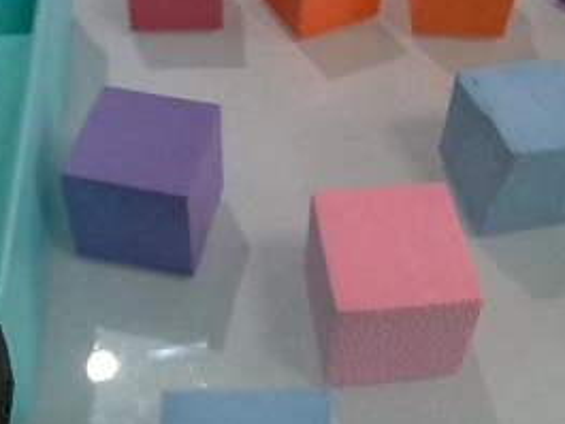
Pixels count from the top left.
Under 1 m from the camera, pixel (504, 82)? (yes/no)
yes
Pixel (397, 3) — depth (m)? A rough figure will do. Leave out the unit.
0.56
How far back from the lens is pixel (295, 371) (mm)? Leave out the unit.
383
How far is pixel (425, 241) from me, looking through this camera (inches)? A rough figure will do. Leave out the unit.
14
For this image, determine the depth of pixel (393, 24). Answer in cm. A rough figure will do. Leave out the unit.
55
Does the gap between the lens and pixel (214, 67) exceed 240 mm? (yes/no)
yes
